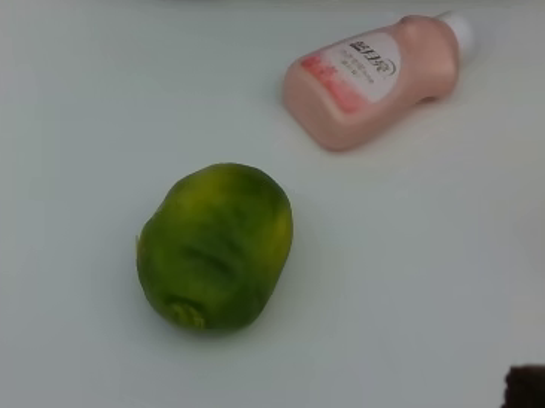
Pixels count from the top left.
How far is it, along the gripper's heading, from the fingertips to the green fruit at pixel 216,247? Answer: The green fruit at pixel 216,247: 8.5 in.
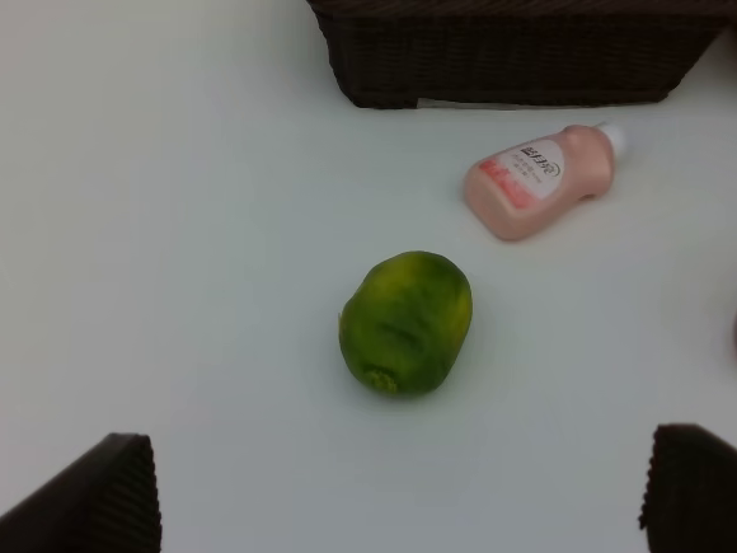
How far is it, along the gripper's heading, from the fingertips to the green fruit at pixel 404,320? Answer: The green fruit at pixel 404,320: 8.5 in.
